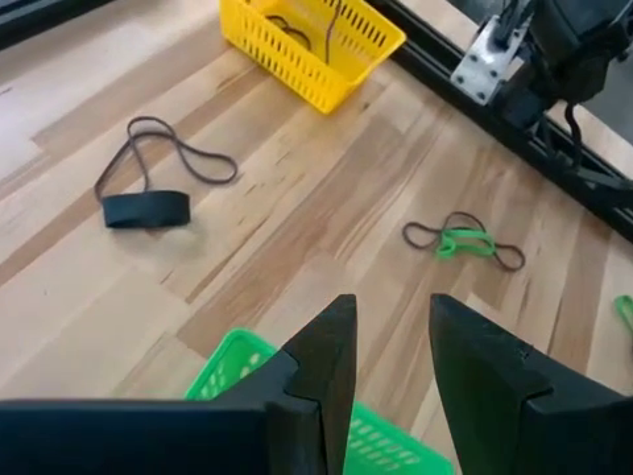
Prompt: Need the vertical delta between the gripper's pointing axis and the green basket at (384, 450) in end-effector coordinates. Don't use digits.
Response: Fifteen centimetres down

Prompt: Where is the black frame rail at (427, 57) left-right relative to the gripper fingers, and how far? Don't use digits.
Response: Seven centimetres right

Prompt: In gripper coordinates, how is the yellow basket at (365, 37) offset from the fingertips? Don't use digits.
Response: Zero centimetres left / ten centimetres up / thirty-nine centimetres forward

Prompt: In the wrist camera, up or down from the end effector centerline, how far is the black frame rail at (427, 57)? Don't use digits.
Response: Nine centimetres up

Prompt: Tell me how much farther the gripper must advance to line up with the black frame rail at (427, 57). Don't use digits.
Response: Forty-three centimetres

Prompt: How far does the hand need to go straight ahead to be even with the green basket at (384, 450)? Don't use digits.
Response: Ten centimetres

